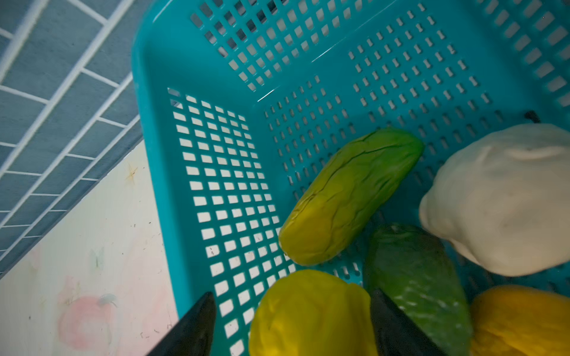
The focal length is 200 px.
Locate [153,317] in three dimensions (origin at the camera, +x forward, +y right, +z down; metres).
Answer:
(0.264, -0.179, 0.163)

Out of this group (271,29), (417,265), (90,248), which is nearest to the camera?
(417,265)

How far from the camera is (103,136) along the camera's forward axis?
1.012 ft

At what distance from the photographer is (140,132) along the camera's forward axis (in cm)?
32.6

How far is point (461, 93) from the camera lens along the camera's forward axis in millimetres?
154

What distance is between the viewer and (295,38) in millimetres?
181

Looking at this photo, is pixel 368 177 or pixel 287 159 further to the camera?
pixel 287 159

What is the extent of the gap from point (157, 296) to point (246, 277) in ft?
0.69

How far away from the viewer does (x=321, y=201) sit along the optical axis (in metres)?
0.14

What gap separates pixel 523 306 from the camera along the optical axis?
98mm

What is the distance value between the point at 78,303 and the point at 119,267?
4.82 inches

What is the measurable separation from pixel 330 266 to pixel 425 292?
8.0 centimetres

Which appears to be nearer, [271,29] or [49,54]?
[271,29]

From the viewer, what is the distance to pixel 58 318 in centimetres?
35.6

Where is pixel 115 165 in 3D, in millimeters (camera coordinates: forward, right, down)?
(333, -290, -32)

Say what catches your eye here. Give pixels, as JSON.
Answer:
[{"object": "dimpled yellow lemon", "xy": [308, 326]}]

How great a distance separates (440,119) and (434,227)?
0.290 ft

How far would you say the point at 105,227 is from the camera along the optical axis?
12.88 inches
